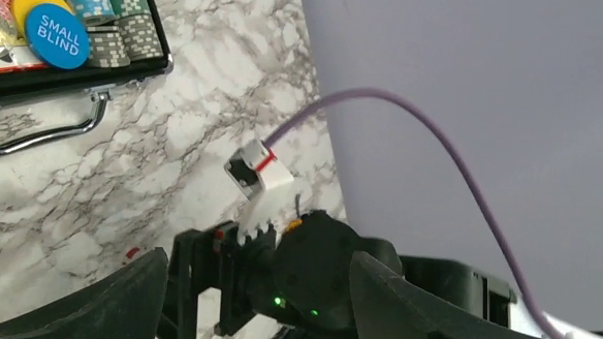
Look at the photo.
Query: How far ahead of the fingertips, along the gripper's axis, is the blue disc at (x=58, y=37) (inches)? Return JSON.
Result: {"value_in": 9.1}
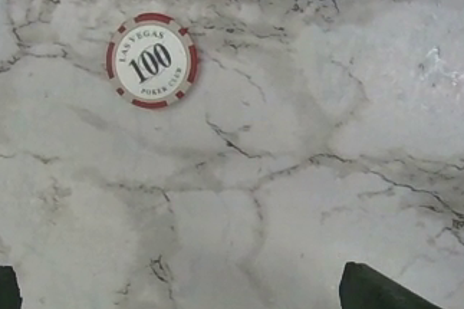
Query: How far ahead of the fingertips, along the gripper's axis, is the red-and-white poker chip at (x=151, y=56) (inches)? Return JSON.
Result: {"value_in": 5.0}
